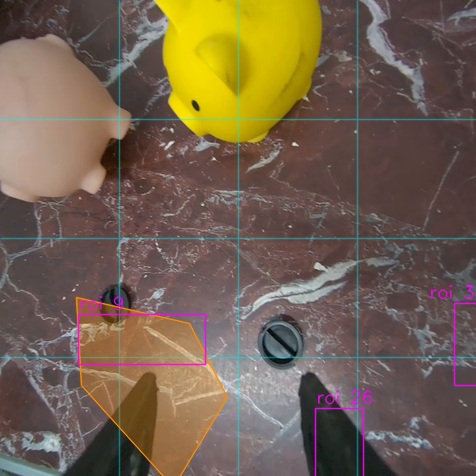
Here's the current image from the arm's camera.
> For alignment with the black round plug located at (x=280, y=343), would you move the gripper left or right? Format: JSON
{"answer": "right"}
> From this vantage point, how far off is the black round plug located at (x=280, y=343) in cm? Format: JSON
{"answer_cm": 21.7}
